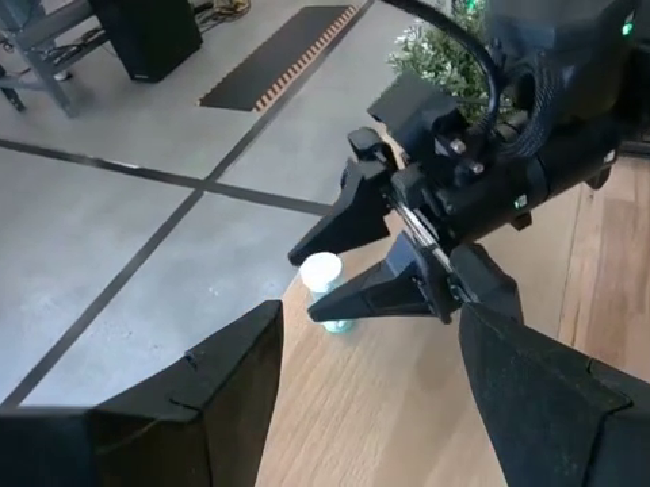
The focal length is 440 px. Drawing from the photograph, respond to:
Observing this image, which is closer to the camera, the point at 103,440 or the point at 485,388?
the point at 103,440

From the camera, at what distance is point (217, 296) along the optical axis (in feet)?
5.44

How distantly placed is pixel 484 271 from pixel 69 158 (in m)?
2.90

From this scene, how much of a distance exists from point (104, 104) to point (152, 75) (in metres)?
0.38

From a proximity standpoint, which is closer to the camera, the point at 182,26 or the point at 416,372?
the point at 416,372

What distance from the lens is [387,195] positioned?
0.926 ft

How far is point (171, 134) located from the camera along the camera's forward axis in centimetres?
257.6

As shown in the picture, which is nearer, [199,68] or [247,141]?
[247,141]

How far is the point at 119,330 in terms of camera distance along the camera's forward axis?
1.64 metres

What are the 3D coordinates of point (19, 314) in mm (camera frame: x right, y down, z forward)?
(-1238, 289, 1804)

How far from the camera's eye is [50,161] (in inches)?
102.74

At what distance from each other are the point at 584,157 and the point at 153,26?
335.3 cm

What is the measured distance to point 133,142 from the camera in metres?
2.59

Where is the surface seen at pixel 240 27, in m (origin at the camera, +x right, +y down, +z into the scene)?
(-0.675, -1.729, 3.532)

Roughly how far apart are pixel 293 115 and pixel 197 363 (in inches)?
98.69

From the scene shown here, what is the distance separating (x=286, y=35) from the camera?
325.5cm

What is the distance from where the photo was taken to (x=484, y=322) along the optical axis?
0.09 m

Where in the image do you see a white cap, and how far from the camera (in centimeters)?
(321, 280), 27.3 centimeters
